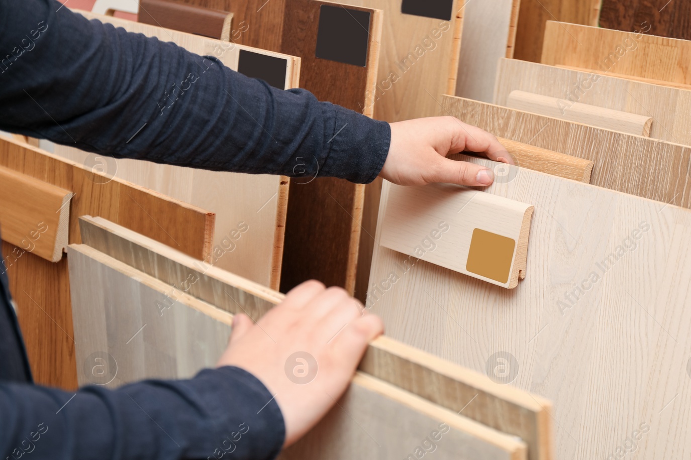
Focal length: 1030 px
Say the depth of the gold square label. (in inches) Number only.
35
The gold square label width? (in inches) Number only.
2
